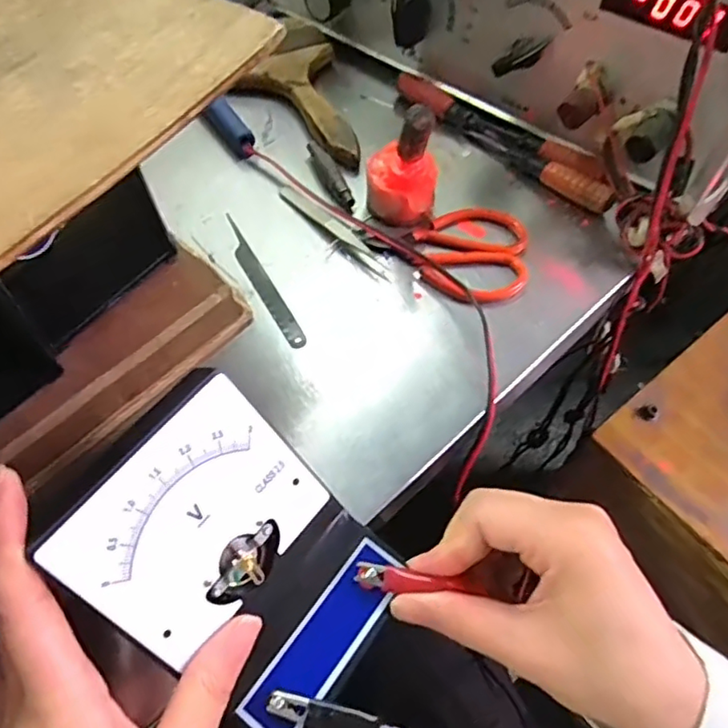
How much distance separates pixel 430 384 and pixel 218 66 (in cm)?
19.4

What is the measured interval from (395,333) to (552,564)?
17.3 cm

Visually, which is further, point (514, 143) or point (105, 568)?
point (514, 143)

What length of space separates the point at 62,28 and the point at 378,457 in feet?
0.836

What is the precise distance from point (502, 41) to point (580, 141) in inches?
3.60

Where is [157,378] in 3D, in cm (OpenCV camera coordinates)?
(-11.8, 0.8, 33.5)

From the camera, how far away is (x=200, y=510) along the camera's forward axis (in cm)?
23.3

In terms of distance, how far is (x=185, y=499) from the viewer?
0.754 feet

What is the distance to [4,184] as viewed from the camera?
215 mm

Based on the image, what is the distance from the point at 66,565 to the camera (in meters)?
0.204

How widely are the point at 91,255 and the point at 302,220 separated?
0.454 feet

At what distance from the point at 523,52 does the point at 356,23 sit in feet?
0.568

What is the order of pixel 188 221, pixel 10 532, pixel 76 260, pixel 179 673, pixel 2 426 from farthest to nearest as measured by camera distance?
pixel 188 221, pixel 76 260, pixel 2 426, pixel 179 673, pixel 10 532

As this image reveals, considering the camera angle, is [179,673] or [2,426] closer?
[179,673]

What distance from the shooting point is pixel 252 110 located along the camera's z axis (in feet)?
1.568

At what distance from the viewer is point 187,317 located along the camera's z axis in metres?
0.358

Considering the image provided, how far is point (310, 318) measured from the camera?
1.204ft

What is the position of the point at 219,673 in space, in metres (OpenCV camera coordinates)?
(-0.056, 0.120, 0.227)

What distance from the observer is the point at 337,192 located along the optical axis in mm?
416

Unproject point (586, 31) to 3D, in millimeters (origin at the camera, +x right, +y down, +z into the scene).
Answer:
(143, -213, 377)

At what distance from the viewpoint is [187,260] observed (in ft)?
1.248

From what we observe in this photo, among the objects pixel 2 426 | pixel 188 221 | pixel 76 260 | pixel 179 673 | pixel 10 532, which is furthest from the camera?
pixel 188 221

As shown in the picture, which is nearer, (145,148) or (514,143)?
(145,148)
